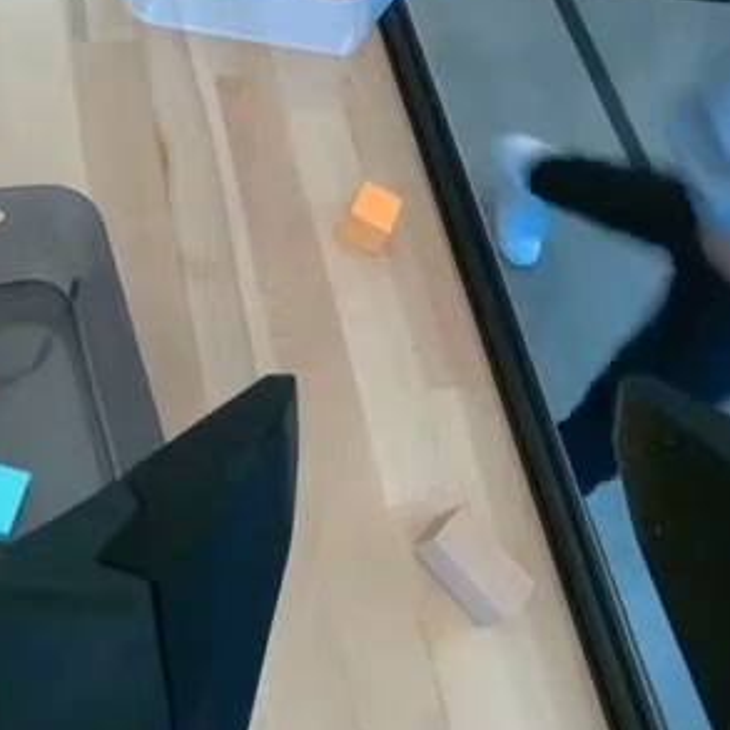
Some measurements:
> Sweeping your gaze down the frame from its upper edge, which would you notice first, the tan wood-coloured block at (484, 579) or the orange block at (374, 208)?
The orange block
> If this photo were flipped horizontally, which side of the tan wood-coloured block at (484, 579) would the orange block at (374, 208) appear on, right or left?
Right
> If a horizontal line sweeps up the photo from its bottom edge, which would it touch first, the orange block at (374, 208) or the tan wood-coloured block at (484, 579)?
The tan wood-coloured block
